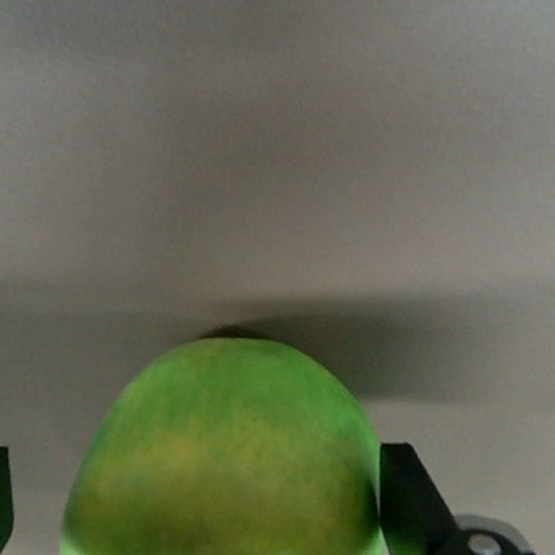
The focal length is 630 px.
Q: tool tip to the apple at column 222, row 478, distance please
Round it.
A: approx 4 centimeters
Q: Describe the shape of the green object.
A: Rounded, like a dome
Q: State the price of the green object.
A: I can't tell its price from the photo.
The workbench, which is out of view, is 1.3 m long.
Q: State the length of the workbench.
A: The workbench is 1.3 m long.
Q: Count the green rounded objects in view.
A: There is one green rounded object.
